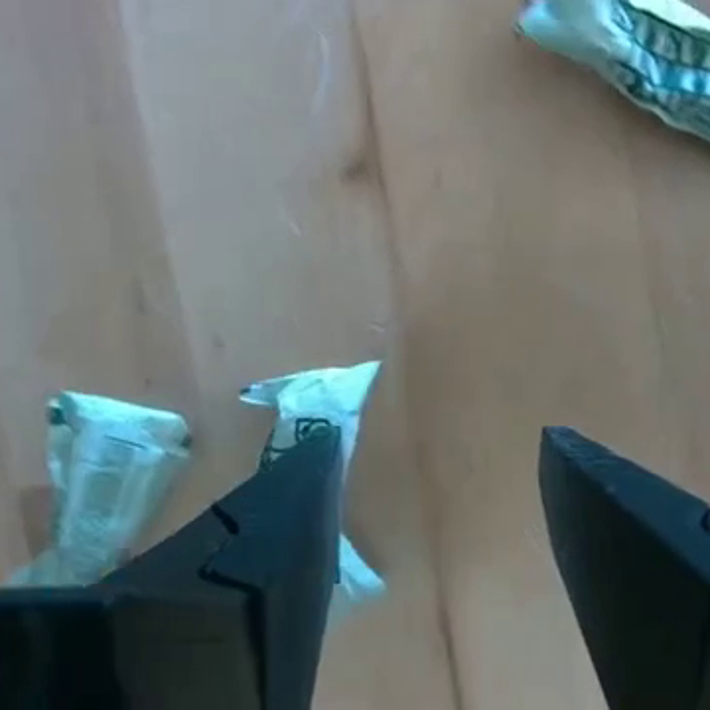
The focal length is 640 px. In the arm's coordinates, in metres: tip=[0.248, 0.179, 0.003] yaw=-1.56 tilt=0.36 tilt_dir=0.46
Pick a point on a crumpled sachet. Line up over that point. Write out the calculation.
Crumpled sachet: at (330, 385)
Going straight down, the gripper lands at: (460, 448)
Gap right in the picture: about -0.025 m
Gap up in the picture: about 0.012 m
Picture right, in the arm's axes = (cos(yaw), sin(yaw)) = (cos(-1.56), sin(-1.56)) = (0.011, -1.000)
Picture up, in the arm's axes = (-sin(yaw), cos(yaw)) = (1.000, 0.011)
Move = gap right * picture right + gap up * picture up = -0.025 * (0.011, -1.000) + 0.012 * (1.000, 0.011) = (0.012, 0.025) m
New position = tip + move = (0.248, 0.179) + (0.012, 0.025) = (0.260, 0.204) m
Length of the move = sqrt(0.012^2 + 0.025^2) = 0.028 m
Already lined up (within 0.02 m)? 0.028 >= 0.02, so no
